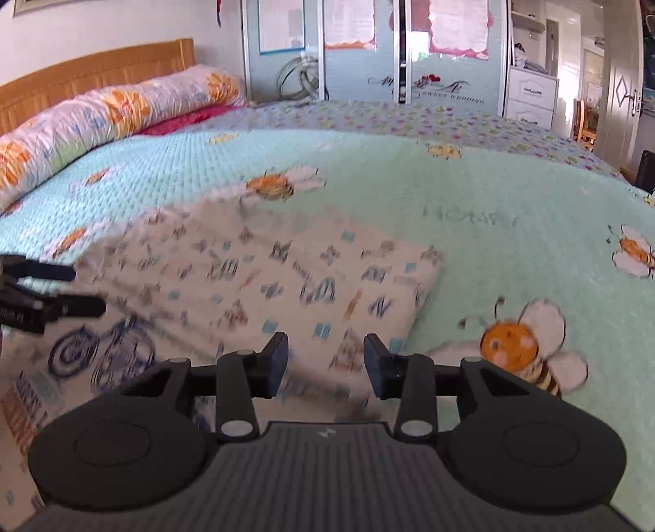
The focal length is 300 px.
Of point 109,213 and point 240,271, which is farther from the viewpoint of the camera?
point 109,213

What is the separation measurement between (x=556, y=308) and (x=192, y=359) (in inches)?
11.44

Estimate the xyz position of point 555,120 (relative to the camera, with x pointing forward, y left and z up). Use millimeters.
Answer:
(1582, -1656, 1082)

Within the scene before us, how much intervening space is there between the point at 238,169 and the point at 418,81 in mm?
1947

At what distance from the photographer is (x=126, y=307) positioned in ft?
0.73

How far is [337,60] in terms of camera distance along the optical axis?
1965 mm

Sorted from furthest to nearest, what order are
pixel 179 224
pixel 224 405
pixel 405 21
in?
pixel 405 21 → pixel 179 224 → pixel 224 405

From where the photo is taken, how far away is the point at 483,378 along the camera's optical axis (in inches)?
3.08

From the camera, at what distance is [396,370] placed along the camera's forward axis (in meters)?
0.09

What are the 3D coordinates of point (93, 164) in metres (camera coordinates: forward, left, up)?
(0.730, 0.767, 0.336)

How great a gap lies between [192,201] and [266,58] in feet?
7.84

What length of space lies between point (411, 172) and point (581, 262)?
305 millimetres

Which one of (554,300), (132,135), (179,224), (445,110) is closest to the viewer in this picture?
(554,300)

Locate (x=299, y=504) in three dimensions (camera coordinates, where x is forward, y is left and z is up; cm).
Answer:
(3.7, 0.5, -3.8)

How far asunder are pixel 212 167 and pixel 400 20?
2032 mm

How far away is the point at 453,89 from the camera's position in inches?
70.18

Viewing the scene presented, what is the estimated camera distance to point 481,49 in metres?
1.52

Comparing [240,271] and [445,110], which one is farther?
[445,110]

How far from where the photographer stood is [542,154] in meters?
0.65

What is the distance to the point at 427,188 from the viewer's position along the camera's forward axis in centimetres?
41.6

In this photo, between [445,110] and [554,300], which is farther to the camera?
[445,110]

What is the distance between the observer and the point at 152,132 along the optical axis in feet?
3.31

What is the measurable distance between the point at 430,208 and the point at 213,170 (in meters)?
0.40
